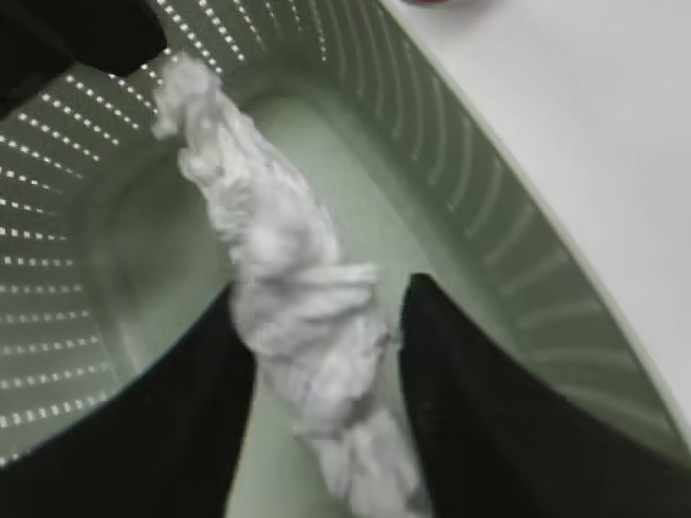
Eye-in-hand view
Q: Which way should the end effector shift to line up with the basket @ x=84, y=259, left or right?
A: left
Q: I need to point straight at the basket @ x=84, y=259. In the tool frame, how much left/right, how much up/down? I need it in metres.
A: 0.112 metres left and 0.067 metres down
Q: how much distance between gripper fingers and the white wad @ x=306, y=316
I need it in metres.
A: approx. 0.014 metres
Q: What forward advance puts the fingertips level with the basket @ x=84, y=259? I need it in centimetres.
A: approx. 14.9 centimetres
